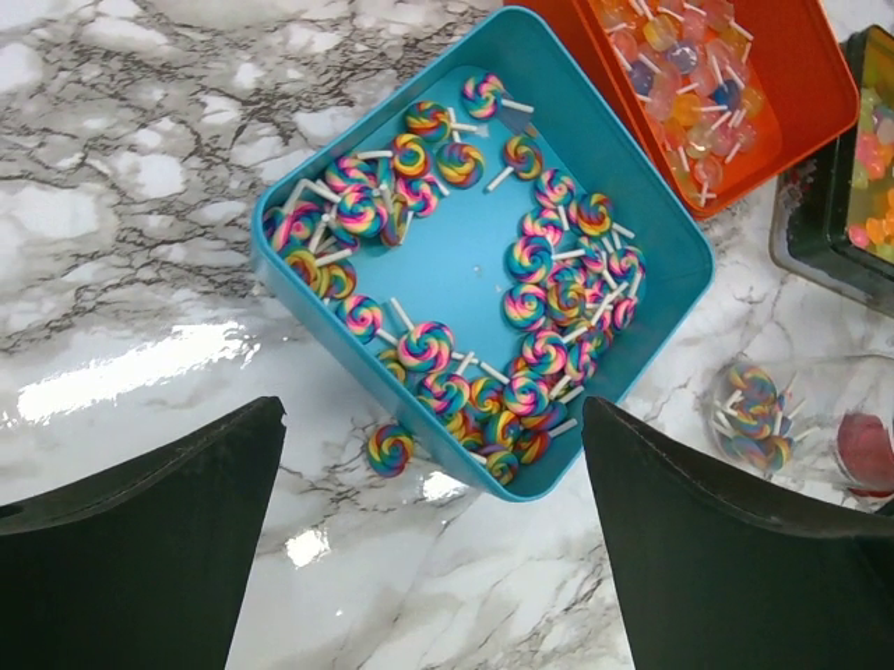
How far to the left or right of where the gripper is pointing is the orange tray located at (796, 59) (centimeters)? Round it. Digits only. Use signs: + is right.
+25
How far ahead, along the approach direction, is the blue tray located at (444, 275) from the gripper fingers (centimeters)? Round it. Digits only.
14
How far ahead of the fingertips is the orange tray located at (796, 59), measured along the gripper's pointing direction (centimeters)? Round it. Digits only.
31
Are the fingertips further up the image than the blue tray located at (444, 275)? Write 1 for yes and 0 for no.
0
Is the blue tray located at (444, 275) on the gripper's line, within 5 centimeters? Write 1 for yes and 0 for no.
0
